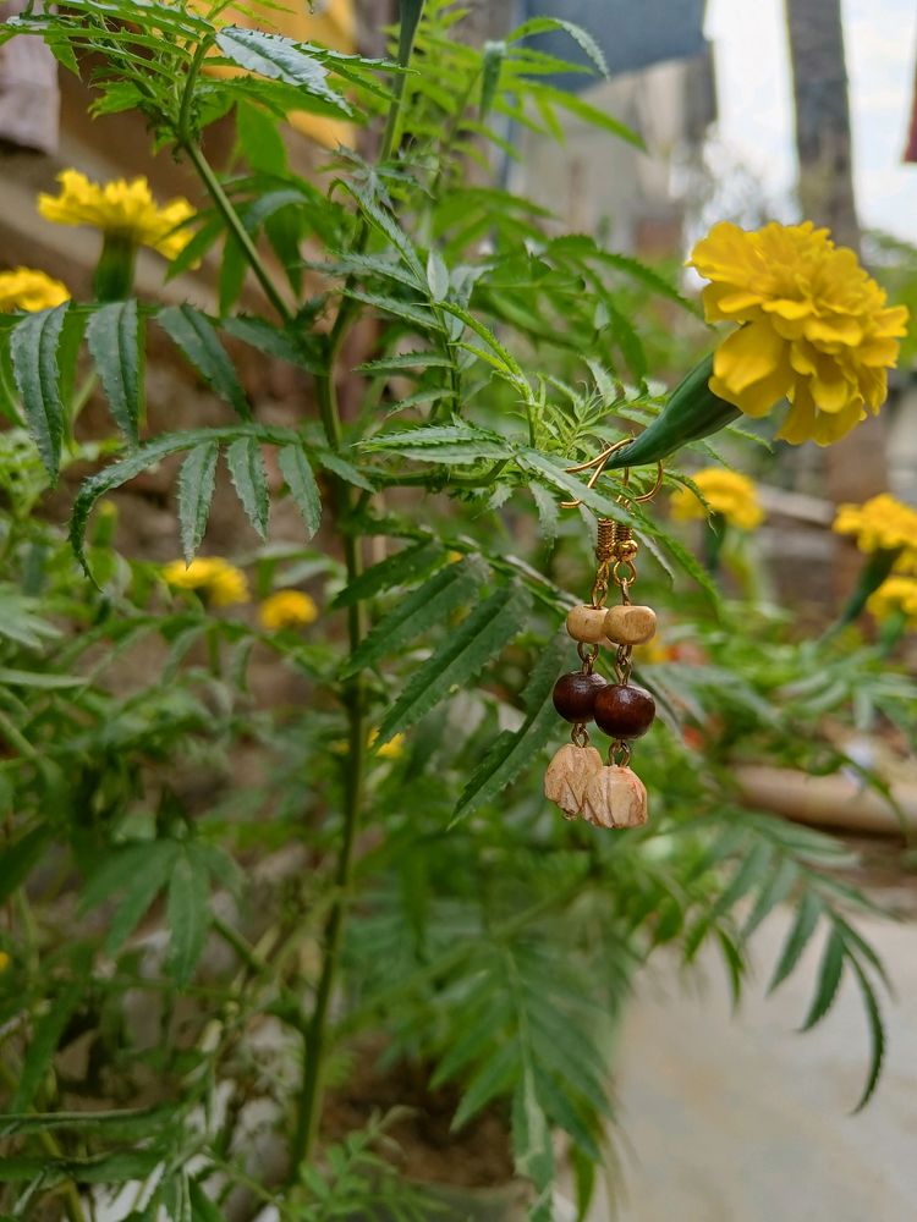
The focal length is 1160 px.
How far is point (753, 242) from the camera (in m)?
0.167
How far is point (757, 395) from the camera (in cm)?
16.3
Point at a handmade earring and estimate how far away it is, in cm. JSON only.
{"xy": [599, 694], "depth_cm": 18.4}
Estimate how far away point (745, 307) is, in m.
0.163
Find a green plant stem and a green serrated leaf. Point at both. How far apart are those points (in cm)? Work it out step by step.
Green plant stem: at (358, 722), depth ≈ 26.8 cm
Green serrated leaf: at (521, 738), depth ≈ 19.3 cm
Difference across the image ≈ 3.4 cm
Depth difference = 26.8 - 19.3 = 7.5 cm
Total distance = sqrt(difference across the image^2 + depth difference^2) = sqrt(3.4^2 + 7.5^2) = 8.2 cm
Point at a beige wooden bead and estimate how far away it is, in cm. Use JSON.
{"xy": [570, 776], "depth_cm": 18.6}
